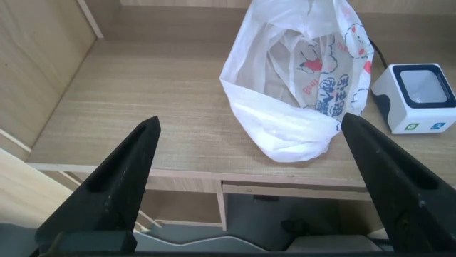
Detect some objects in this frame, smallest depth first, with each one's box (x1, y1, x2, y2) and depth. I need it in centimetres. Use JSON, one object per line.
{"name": "white barcode scanner box", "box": [371, 64, 456, 134], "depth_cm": 38.8}
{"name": "white plastic bag", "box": [220, 0, 373, 162], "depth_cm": 48.8}

